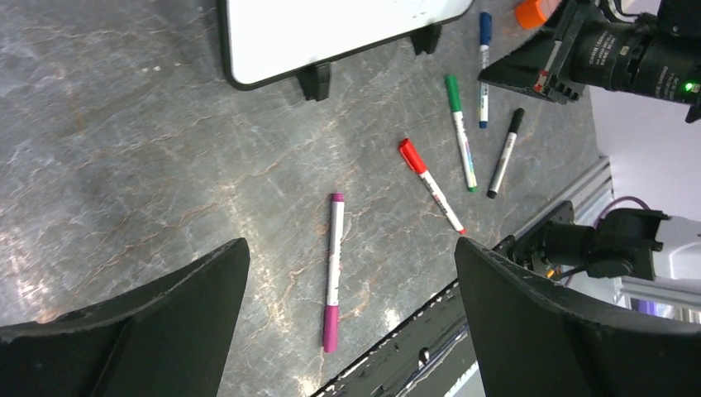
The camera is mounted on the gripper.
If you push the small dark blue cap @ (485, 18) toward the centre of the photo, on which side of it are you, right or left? right
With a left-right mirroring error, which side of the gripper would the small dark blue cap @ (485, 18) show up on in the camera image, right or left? left
